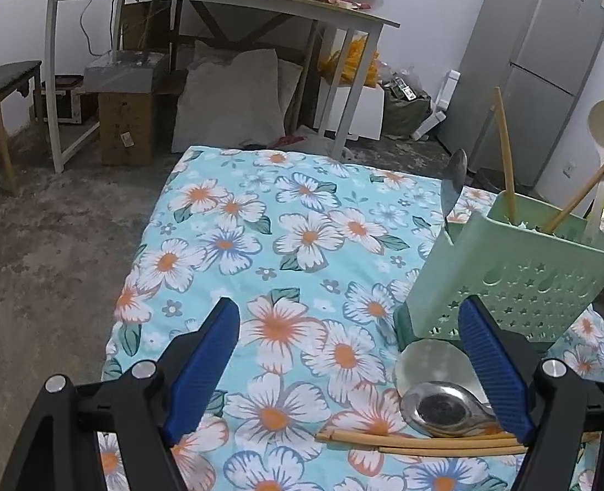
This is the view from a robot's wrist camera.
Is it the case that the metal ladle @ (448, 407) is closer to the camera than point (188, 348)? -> no
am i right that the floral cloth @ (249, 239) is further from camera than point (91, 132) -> no
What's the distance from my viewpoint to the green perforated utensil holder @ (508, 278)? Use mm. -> It's about 214mm away.
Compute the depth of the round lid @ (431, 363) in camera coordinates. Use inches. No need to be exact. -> The depth is 10in.
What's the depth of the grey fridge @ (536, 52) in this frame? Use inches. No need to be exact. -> Looks like 51in.
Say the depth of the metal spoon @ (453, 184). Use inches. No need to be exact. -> Depth: 8in.
